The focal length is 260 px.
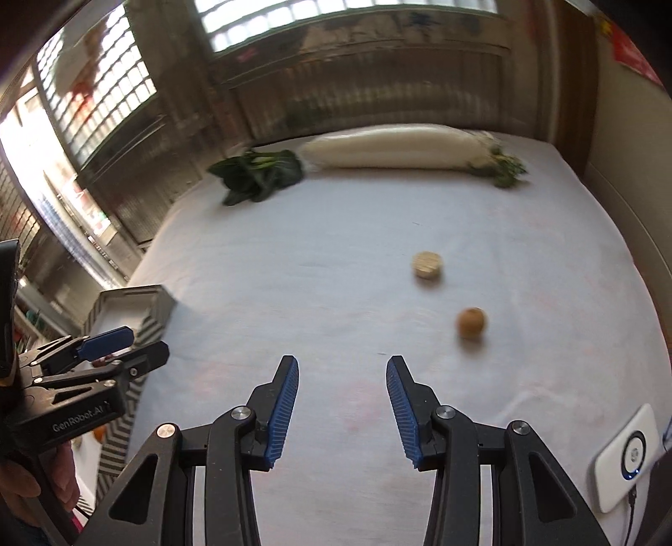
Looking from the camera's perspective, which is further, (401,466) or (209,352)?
(209,352)

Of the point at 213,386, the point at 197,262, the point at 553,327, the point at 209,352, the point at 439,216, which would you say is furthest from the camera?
the point at 197,262

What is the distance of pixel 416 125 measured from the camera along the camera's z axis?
0.30m

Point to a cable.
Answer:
(632, 498)

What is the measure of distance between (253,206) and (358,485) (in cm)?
40.1

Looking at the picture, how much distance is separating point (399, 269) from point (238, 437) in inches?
8.37

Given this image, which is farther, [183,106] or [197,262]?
[183,106]

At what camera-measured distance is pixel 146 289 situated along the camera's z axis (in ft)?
0.94

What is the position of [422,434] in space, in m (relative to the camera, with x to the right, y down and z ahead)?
(0.026, 0.042, 0.069)

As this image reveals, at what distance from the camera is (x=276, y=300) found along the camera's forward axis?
0.847ft

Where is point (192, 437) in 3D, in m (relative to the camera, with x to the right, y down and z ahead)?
(-0.047, 0.045, 0.066)

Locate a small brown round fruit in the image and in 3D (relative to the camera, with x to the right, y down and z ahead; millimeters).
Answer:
(471,321), at (100, 18, 177)

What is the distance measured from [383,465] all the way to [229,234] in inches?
13.89

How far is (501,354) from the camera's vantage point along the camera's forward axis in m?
0.17

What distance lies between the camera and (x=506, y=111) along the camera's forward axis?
36.4cm

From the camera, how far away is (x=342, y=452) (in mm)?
162

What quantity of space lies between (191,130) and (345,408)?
29.48 inches

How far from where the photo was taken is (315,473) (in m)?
0.16

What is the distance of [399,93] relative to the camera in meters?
0.41
